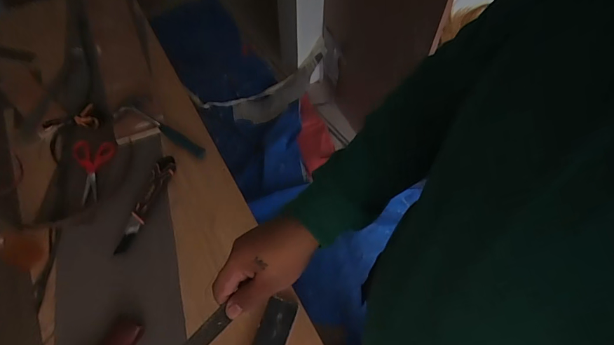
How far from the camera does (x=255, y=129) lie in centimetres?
162.5

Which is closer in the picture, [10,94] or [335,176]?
[335,176]

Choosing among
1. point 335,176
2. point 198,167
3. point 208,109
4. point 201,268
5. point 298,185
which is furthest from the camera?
point 208,109

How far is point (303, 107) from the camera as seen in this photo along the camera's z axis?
1768 millimetres

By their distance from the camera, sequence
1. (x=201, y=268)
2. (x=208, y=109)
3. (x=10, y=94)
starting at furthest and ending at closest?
(x=208, y=109) → (x=10, y=94) → (x=201, y=268)

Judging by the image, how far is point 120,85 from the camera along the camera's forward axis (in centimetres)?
106.1

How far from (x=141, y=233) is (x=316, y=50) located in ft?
3.705

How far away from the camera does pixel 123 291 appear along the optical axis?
0.758m

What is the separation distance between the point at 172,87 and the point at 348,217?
800mm

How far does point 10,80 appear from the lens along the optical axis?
40.26 inches

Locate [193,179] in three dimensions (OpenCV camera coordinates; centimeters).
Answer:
(-25.7, 1.5, 88.3)

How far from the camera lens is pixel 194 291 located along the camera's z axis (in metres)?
0.800

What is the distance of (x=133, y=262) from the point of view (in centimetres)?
77.4

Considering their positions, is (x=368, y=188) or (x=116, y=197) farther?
(x=116, y=197)

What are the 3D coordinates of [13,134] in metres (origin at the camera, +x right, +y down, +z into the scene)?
(-0.692, -0.088, 0.925)

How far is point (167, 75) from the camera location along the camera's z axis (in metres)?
1.099

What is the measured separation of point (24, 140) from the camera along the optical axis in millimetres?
932

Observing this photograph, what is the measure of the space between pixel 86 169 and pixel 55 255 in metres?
0.192

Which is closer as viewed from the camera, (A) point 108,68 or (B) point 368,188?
(B) point 368,188

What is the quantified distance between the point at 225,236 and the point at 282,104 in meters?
0.993

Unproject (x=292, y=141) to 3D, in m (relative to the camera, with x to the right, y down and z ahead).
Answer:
(-0.059, -0.127, 1.601)

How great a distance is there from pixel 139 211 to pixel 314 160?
75.9 centimetres

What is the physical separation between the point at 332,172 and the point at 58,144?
0.799 m
